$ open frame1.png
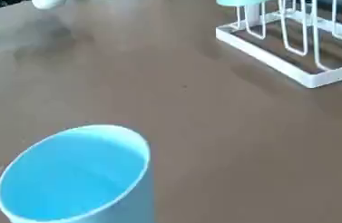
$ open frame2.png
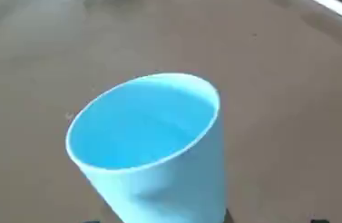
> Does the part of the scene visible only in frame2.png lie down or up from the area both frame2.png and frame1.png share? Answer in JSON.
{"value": "down"}
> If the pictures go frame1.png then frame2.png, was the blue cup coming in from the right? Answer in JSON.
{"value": "no"}
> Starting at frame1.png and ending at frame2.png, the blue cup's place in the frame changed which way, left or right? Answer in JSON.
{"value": "right"}
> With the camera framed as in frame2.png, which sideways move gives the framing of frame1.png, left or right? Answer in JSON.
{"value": "right"}
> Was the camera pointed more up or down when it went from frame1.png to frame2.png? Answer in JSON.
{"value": "down"}
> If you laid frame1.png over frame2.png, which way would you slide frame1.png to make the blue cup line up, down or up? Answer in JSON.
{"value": "up"}
